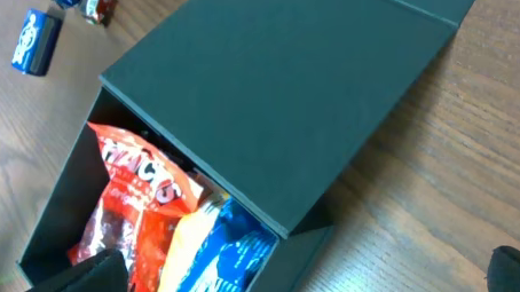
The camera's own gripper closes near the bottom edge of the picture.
To be in line with the lid at (274, 70), the fingertips should slide 0.8 in left.
Seen from the wrist camera, the lid at (274, 70) sits off the gripper axis vertically, at 0.3 in up.
